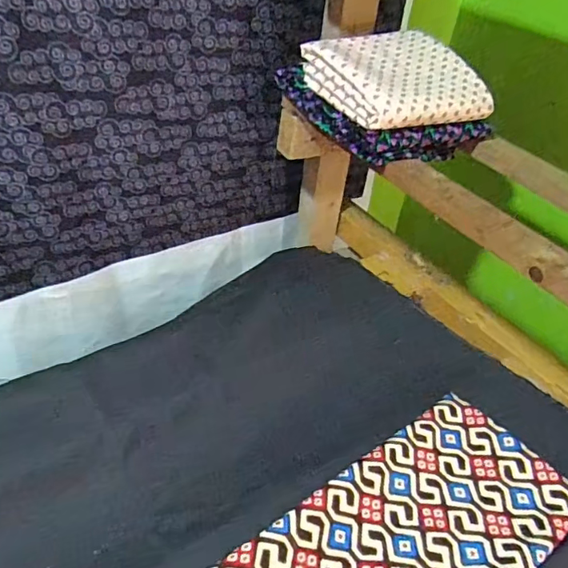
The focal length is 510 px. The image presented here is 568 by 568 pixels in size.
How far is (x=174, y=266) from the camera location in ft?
2.614

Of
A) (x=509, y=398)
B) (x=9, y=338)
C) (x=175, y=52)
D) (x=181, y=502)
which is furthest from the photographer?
(x=9, y=338)

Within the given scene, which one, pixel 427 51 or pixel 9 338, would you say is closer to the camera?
pixel 427 51

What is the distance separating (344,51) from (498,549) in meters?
0.508

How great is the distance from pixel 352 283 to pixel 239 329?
18.4 cm

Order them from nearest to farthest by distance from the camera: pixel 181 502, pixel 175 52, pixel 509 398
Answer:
pixel 181 502
pixel 509 398
pixel 175 52

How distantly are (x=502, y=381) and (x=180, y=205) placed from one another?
0.486 metres

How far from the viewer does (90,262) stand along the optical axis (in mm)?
702

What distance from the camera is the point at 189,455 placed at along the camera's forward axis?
0.499 m

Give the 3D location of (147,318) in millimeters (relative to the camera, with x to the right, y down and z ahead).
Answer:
(-217, 55, 808)

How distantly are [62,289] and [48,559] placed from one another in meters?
0.369

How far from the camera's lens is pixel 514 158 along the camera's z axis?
591 millimetres

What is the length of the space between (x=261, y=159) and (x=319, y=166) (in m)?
0.093

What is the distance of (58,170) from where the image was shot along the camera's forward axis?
0.601m

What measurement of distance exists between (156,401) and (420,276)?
0.407 m

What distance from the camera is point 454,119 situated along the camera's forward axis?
21.81 inches

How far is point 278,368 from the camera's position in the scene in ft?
1.908

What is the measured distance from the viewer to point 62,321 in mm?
725

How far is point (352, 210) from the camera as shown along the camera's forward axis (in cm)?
84.3

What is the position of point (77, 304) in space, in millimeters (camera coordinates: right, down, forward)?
(-295, 29, 723)

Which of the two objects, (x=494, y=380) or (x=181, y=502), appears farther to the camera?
(x=494, y=380)

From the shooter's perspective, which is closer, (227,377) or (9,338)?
(227,377)

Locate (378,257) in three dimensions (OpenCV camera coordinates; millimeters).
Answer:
(144, -41, 770)
